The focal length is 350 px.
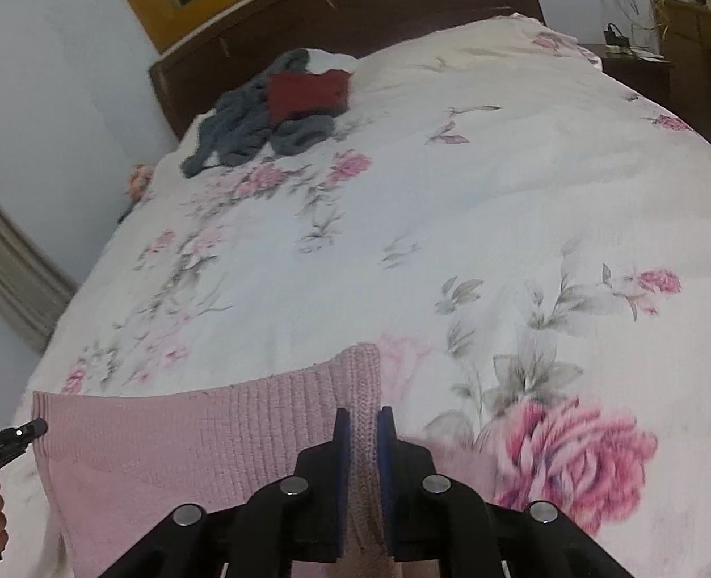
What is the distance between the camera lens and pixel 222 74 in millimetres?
1310

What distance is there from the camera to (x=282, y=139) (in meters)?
0.838

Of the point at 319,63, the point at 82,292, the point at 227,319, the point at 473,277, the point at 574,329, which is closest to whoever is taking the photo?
the point at 574,329

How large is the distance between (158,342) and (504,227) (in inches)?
21.37

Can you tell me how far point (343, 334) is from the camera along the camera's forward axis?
1.157 ft

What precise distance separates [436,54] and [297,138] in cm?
55.9

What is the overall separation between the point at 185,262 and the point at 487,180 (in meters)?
0.580

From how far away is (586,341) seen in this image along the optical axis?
229 millimetres

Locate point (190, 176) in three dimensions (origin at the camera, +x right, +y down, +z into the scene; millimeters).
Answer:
(-560, -397, 1055)

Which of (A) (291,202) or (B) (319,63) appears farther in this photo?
(B) (319,63)

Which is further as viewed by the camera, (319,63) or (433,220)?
(319,63)

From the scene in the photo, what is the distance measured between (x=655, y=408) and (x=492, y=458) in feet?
0.424

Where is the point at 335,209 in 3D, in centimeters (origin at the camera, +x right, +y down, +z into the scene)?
(-3.2, -12.3, 53.3)

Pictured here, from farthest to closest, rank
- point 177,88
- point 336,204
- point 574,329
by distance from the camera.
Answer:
point 177,88, point 336,204, point 574,329

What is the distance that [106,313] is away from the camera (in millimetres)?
678

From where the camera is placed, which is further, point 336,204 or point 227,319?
point 336,204

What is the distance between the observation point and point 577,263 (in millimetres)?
281

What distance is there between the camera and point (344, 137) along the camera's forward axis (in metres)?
0.727

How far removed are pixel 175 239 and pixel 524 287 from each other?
30.02 inches

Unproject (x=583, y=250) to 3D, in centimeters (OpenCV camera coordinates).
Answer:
(22.2, -4.4, 28.7)

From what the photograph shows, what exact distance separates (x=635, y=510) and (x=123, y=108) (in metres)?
2.284

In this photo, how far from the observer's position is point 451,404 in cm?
25.0

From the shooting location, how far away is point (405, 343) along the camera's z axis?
30.9 cm
